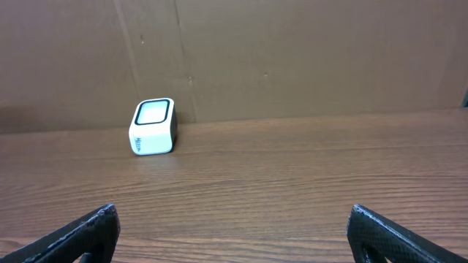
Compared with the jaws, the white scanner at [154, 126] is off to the left.
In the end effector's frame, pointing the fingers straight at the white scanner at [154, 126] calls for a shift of 165mm left and 128mm down.
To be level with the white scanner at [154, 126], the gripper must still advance 383mm.
